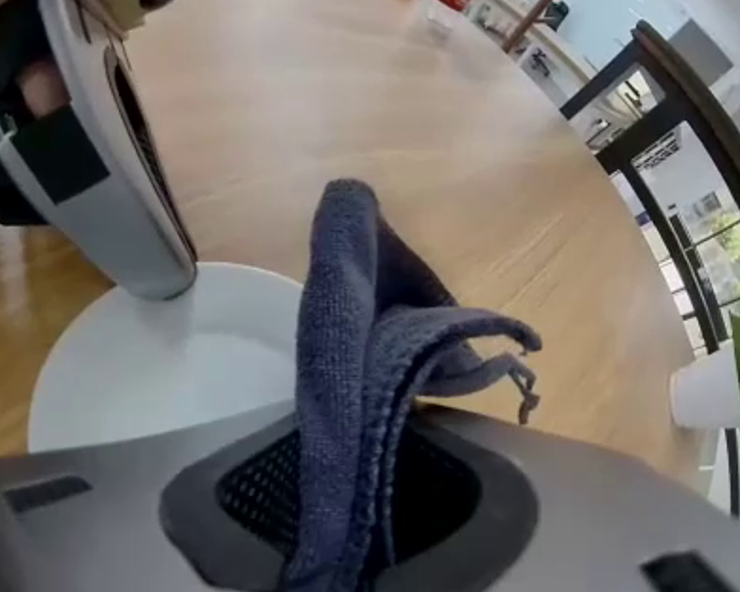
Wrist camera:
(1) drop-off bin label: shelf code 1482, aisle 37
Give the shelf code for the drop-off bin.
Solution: Shelf code 1482
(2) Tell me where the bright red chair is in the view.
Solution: The chair at the upper right is dark, not bright red.
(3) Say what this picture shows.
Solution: A gripper holds a dark blue cloth above a wooden table, with a round white plate beside it.
(4) the plate at 150,357 further from lens than the spot at pixel 446,34
Reply YES or NO.
Solution: NO
(5) What's the depth to the dark blue cloth at 355,344?
Solution: Looks like 3.3in.
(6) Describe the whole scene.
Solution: A dark blue cloth is held at the gripper in the foreground, over a light wooden table with a round white plate on the left. Another grey device reaches in at the upper left, over the plate. A dark chair, a white pot and a bright room with windows are visible toward the right.
